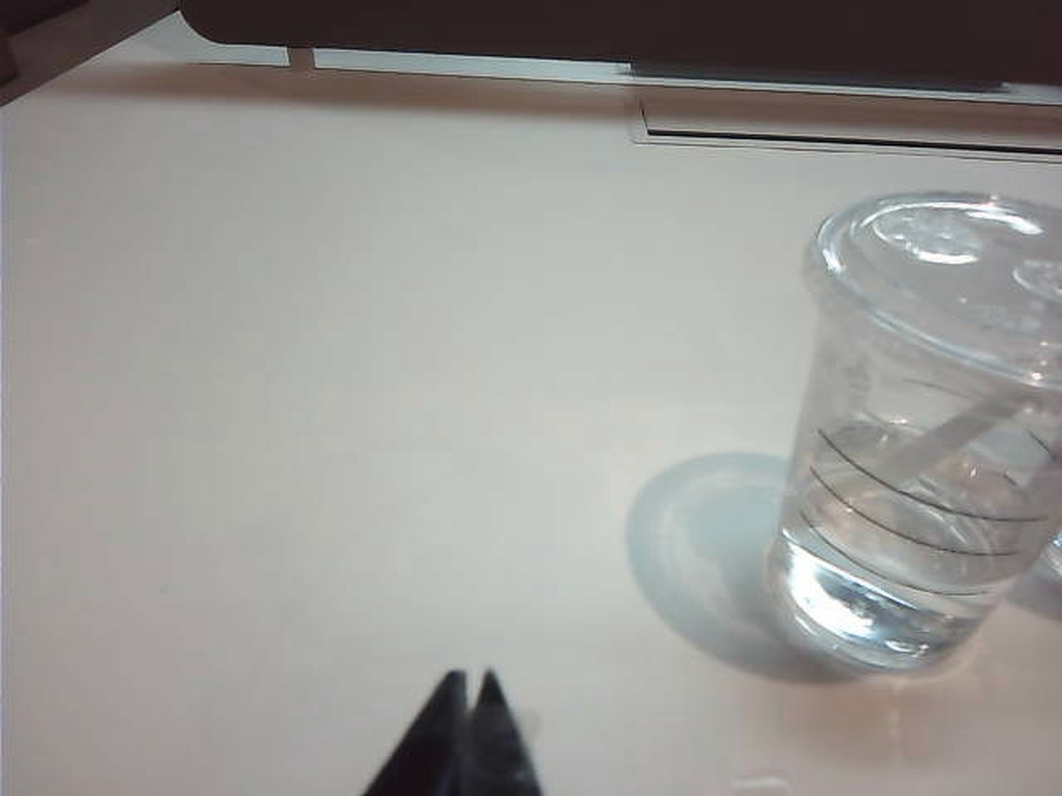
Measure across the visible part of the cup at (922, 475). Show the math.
True size: about 14.1 cm
Edges: (897, 669), (959, 194)
Apparent size = sqrt((959 - 897)^2 + (669 - 194)^2) = 479 px
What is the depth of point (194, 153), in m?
0.537
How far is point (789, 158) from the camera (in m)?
0.575
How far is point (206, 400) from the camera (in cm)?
32.5
